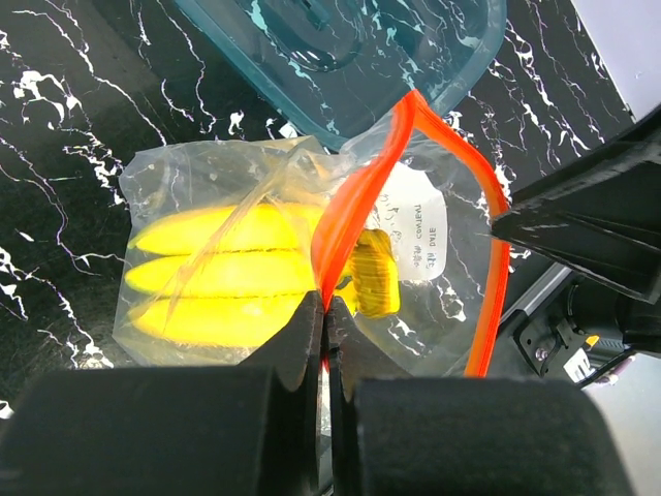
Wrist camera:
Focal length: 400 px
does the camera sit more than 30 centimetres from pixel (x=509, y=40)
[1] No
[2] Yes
[2]
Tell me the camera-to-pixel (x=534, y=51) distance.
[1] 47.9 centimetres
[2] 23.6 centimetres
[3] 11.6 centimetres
[1]
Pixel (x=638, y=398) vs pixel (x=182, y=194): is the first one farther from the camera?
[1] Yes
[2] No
[1]
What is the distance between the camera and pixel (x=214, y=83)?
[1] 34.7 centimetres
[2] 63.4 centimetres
[1]
